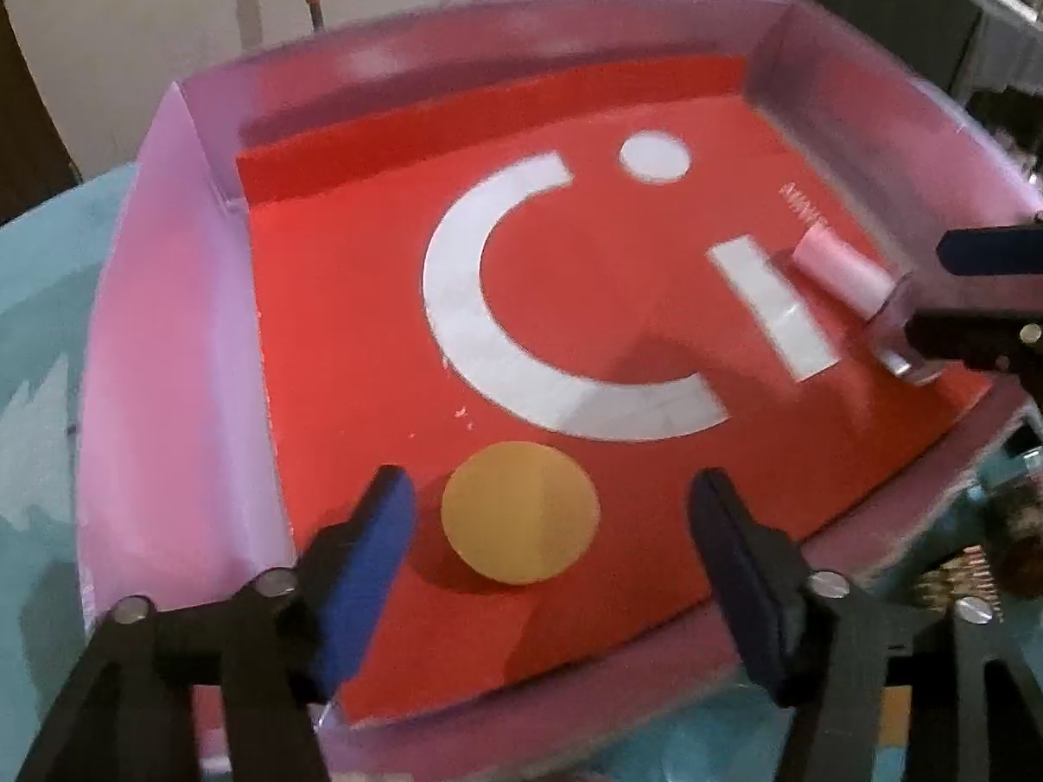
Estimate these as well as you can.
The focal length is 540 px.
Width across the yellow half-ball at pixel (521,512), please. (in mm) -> 36 mm
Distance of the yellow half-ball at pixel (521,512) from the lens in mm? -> 122 mm
